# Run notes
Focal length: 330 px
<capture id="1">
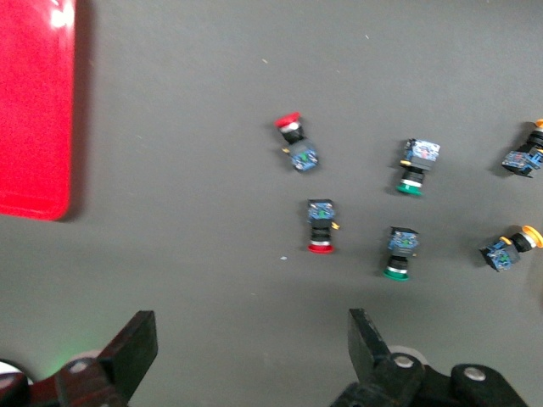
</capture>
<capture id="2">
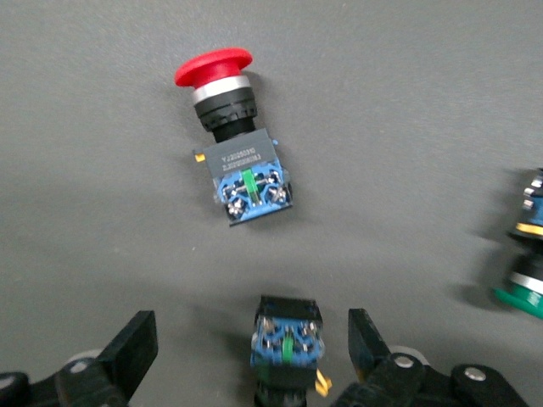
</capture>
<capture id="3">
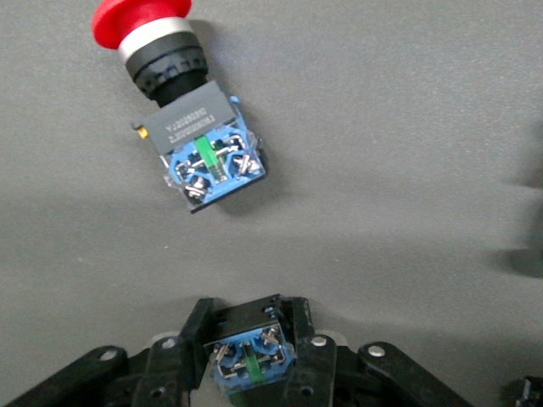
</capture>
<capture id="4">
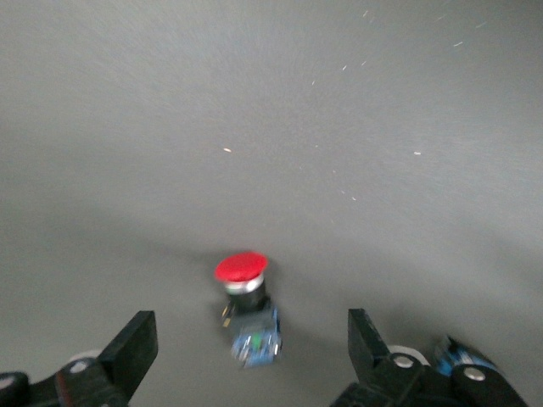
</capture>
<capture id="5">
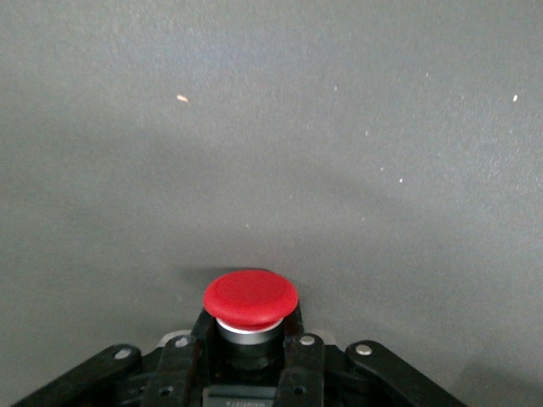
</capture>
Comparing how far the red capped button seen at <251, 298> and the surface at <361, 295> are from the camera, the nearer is the red capped button seen at <251, 298>.
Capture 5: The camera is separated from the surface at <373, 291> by 6.2in.
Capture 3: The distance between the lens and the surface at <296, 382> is 3.5in.
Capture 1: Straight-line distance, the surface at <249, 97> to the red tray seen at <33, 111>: 12.1in.
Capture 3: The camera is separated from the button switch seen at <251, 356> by 5.4in.
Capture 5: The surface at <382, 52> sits 5.5in from the camera.
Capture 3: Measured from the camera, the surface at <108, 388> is 4.0in away.
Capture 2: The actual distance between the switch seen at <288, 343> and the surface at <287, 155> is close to 3.9in.
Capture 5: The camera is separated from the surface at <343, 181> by 5.9in.
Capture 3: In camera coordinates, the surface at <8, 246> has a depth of 6.4in.
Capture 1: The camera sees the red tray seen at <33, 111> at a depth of 18.2in.
